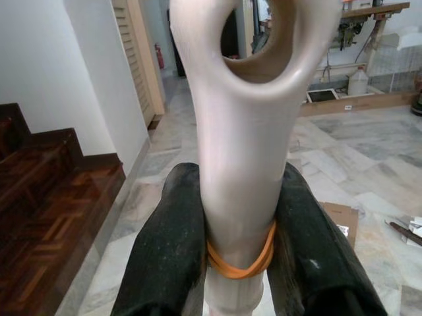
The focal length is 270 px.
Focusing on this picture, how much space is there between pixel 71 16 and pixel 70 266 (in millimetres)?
981

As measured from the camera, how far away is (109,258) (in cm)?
107.6

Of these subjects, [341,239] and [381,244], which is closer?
[341,239]

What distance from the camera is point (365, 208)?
1151 millimetres

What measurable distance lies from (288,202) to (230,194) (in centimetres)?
1.9

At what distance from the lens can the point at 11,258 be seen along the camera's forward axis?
2.948ft

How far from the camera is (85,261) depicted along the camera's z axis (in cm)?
98.0

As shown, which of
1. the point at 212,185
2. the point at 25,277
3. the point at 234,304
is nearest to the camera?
the point at 212,185

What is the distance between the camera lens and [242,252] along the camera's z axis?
70mm

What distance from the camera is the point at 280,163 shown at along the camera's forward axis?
0.063 metres

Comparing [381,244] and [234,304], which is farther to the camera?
[381,244]

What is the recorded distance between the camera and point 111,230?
47.39 inches

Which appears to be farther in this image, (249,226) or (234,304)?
(234,304)

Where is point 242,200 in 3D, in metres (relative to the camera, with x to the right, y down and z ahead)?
(0.007, 0.010, 0.063)

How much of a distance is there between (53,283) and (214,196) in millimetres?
979

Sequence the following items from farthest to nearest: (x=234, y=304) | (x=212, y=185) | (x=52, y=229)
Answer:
(x=52, y=229) > (x=234, y=304) > (x=212, y=185)

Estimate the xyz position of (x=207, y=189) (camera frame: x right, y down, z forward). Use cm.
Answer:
(-0.2, 0.8, 6.5)

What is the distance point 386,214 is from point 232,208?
127.5 cm

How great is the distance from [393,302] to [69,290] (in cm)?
102.0

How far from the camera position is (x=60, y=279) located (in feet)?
2.781

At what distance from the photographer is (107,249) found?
1.125 metres

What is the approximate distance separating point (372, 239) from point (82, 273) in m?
1.066

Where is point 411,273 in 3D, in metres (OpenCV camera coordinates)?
(0.648, 0.381, 0.883)
